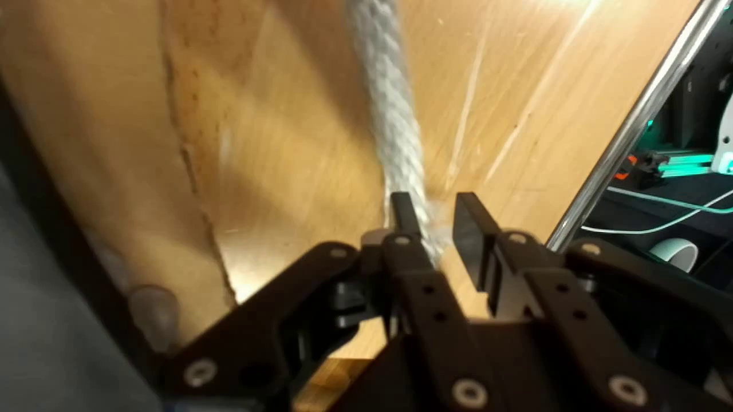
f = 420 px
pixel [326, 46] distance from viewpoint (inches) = 6.1
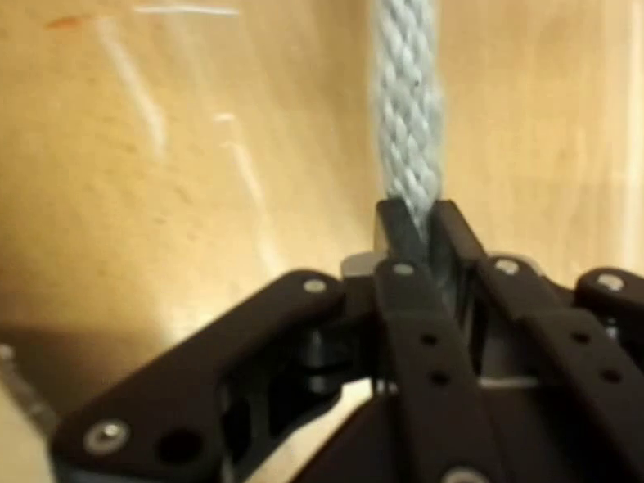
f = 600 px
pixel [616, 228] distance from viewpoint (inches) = 8.3
